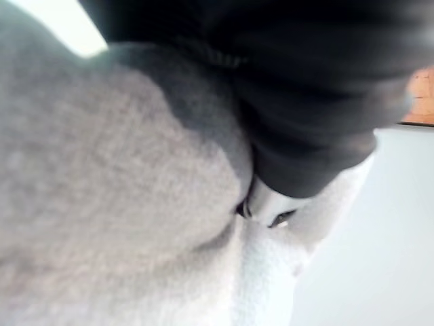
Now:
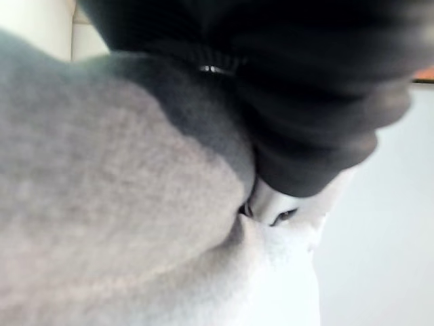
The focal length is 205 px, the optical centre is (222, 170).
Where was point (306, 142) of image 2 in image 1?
on the gripper
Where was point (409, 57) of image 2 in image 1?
on the gripper
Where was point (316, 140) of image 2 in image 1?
on the gripper
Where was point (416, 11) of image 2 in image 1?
on the gripper
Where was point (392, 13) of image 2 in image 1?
on the gripper
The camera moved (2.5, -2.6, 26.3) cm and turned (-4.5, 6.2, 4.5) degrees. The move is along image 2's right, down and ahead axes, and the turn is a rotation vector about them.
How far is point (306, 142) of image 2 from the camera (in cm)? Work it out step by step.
Same point in image 1: it moves with the camera, so can't triangulate
Depth by eye ~ 6.3 cm
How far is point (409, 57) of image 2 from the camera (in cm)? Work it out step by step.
Same point in image 1: it moves with the camera, so can't triangulate
Depth by eye ~ 4.6 cm
